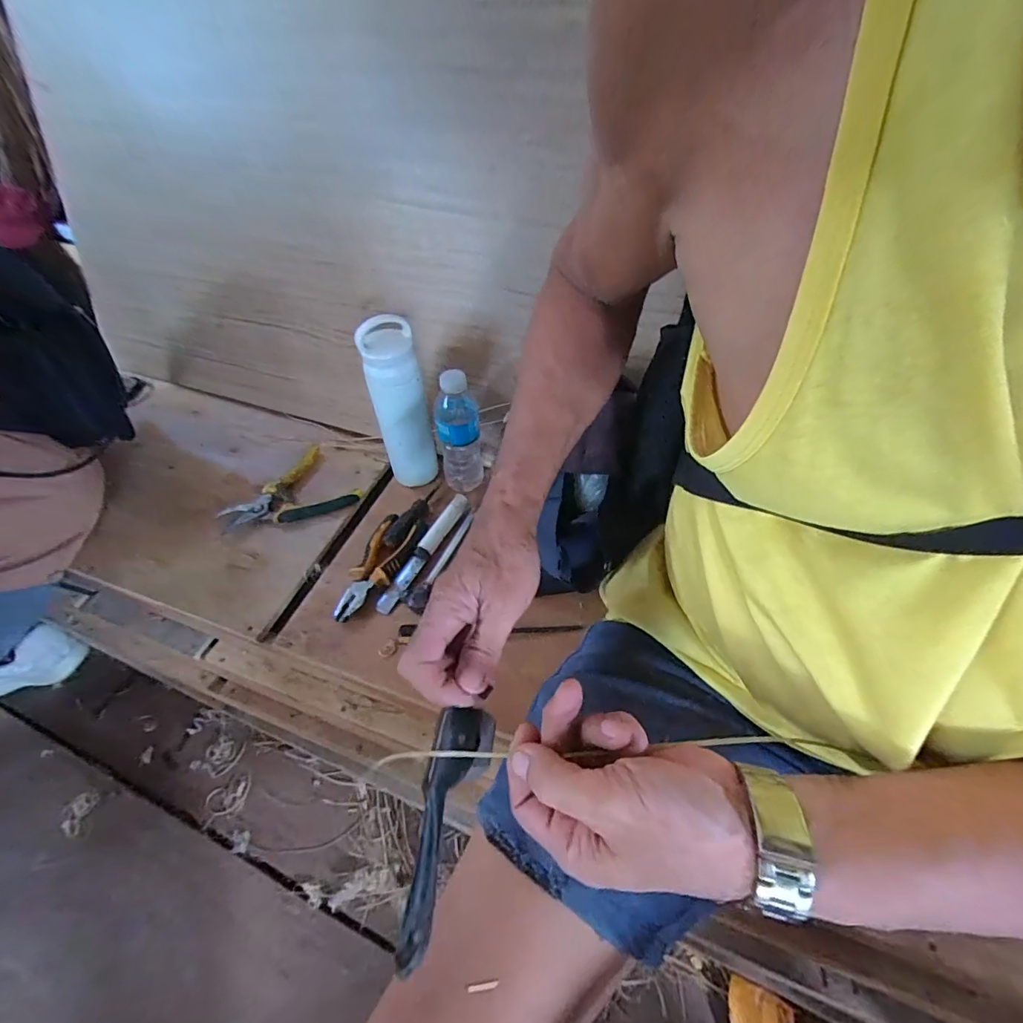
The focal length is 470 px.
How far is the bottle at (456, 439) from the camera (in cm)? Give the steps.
Opposite edges: (452, 368), (462, 493)
Real span ≈ 16.4 cm
Apparent span = √((462 − 452)² + (493 − 368)²) = 125 px
Distance from the camera = focal length × real span ÷ apparent span = 470 × 16.4 ÷ 125 = 61.7 cm
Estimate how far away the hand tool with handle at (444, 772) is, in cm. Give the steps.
Opposite edges: (470, 708), (410, 974)
Real span ≈ 15.4 cm
Apparent span = √((470 − 410)² + (974 − 708)²) = 273 px
Distance from the camera = focal length × real span ÷ apparent span = 470 × 15.4 ÷ 273 = 26.5 cm
